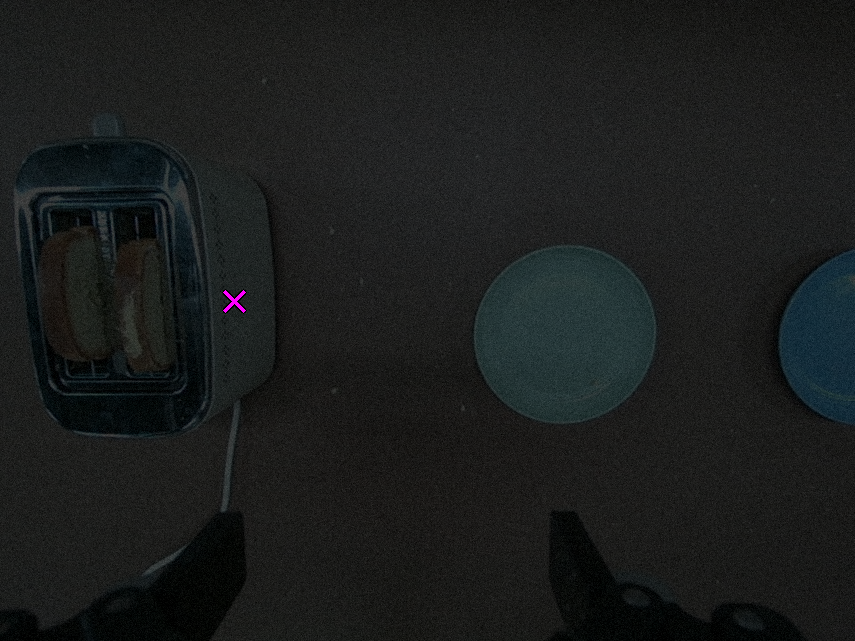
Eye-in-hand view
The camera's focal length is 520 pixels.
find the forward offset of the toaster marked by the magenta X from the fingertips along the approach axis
314 mm
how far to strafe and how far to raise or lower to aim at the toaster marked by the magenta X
171 mm left, 58 mm up
